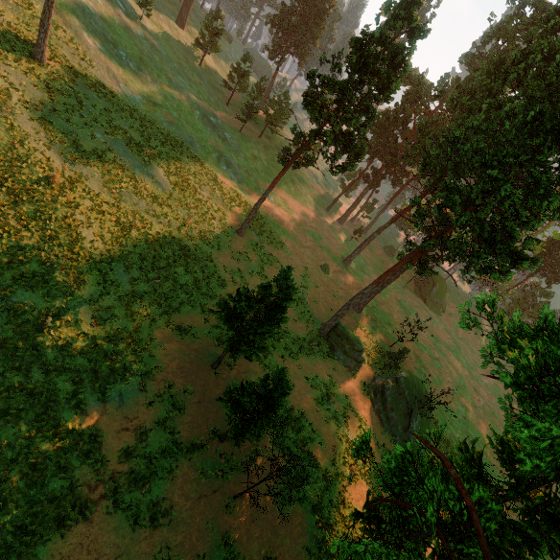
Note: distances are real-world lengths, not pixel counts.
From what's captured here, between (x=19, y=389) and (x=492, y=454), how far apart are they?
4409 cm

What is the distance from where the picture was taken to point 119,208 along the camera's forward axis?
76.6 ft

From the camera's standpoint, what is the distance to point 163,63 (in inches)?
1603

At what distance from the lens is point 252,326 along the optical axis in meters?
17.7

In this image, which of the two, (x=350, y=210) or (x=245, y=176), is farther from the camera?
(x=350, y=210)

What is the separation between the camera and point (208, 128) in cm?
4172

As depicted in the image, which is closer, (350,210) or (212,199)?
(212,199)

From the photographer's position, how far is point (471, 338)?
5932cm

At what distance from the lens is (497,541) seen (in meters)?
10.0

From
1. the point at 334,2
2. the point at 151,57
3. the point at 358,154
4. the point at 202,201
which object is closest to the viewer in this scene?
the point at 358,154

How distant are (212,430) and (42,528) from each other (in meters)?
7.76

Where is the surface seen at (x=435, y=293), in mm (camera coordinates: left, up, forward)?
(-30253, -2590, 58910)

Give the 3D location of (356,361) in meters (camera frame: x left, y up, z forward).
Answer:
(-7.71, -8.10, 31.04)

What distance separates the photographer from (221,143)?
4271cm

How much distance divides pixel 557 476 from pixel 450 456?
3424mm

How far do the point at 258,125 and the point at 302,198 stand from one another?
17.8 meters

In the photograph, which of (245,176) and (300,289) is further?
(245,176)

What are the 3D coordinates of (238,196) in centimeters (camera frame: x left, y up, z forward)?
(510, 1041, 3761)

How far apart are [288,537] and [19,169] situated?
81.5 ft

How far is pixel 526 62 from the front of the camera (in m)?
26.2

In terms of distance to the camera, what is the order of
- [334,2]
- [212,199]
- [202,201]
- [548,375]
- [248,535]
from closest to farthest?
[548,375], [248,535], [202,201], [212,199], [334,2]

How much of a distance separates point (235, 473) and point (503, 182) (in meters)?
24.6

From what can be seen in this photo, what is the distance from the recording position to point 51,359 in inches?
582
